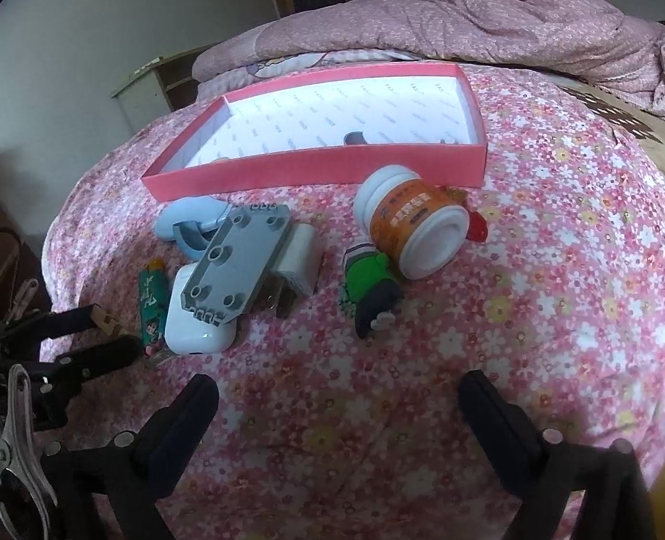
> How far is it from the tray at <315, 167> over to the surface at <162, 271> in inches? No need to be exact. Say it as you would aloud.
five inches
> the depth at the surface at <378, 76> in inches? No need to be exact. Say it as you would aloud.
eleven inches
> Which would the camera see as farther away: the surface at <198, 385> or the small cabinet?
the small cabinet
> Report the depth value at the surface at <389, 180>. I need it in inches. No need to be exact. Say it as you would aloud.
five inches
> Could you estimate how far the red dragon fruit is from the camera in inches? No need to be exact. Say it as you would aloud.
red dragon fruit not found
